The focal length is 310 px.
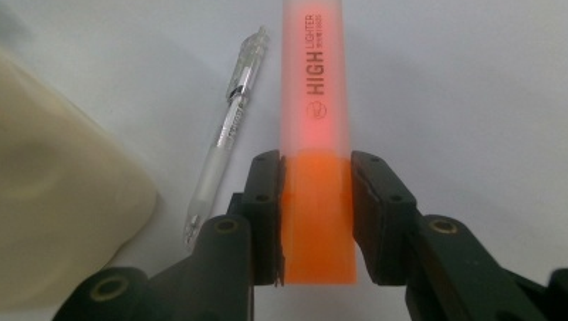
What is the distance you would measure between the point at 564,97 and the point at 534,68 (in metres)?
0.02

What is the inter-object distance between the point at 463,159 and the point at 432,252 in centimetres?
12.4

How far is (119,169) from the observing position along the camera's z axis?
0.13m

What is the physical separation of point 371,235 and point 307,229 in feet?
0.06

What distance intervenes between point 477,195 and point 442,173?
0.02m

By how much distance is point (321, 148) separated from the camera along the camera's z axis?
0.291 ft

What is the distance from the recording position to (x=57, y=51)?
0.765 ft

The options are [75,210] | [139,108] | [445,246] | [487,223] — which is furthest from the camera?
[139,108]

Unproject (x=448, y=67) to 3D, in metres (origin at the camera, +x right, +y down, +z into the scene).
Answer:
(0.102, -0.058, 0.189)

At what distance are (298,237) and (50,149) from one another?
8.2cm

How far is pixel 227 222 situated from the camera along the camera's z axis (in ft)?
0.24

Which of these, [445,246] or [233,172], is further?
[233,172]

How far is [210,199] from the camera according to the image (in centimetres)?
16.4

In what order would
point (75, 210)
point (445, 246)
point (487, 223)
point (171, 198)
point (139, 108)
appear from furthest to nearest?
point (139, 108) → point (171, 198) → point (487, 223) → point (75, 210) → point (445, 246)

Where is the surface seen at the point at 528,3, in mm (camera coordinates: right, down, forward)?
(163, -105, 202)

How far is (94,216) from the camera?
126 millimetres

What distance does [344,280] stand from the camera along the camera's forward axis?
3.29 inches

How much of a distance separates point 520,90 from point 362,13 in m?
0.11

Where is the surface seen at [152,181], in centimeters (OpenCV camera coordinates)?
(-7.6, 1.2, 17.9)

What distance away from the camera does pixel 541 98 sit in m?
0.17

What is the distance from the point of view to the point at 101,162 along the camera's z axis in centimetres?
11.8

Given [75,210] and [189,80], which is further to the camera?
[189,80]
